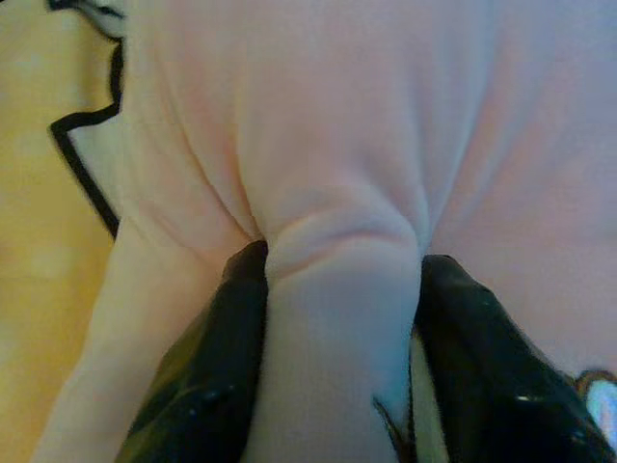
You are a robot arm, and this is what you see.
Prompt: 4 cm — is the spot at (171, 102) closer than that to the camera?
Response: No.

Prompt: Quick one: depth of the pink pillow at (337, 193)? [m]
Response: 0.072 m.

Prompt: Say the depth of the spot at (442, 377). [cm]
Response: 6.3 cm.

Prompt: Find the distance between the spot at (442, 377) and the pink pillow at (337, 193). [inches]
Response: 1.4 in.

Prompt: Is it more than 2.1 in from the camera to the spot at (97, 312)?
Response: Yes.

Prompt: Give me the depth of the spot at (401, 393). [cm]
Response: 6.5 cm.

